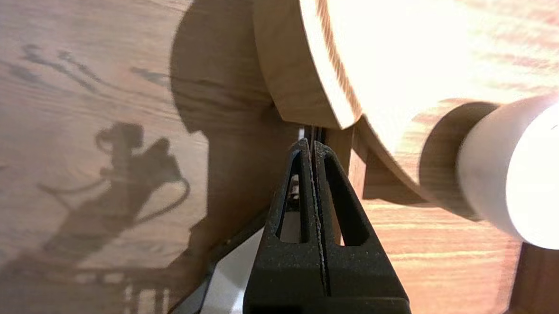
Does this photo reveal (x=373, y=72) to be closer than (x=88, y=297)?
Yes

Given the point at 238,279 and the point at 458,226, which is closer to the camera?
the point at 458,226

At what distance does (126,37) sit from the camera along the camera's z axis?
2.427 ft

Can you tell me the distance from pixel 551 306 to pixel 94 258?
87.2 centimetres

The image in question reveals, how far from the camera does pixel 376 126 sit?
0.194 meters

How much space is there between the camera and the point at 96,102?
73.7cm

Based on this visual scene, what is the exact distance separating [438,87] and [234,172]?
0.629 metres

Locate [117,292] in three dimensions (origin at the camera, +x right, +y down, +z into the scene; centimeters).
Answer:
(-40.5, 34.1, 77.6)

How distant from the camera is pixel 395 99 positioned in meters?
0.197

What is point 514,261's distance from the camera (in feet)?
1.169

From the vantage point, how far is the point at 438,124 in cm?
21.2

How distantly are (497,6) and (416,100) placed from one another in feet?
0.315

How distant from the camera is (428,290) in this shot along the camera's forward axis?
1.101 feet

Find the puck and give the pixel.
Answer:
(526,175)

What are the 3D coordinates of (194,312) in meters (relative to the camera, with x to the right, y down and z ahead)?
(-0.155, 0.283, 0.562)

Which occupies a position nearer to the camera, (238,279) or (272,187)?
(238,279)

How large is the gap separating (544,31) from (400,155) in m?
0.159

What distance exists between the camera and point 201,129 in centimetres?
77.2
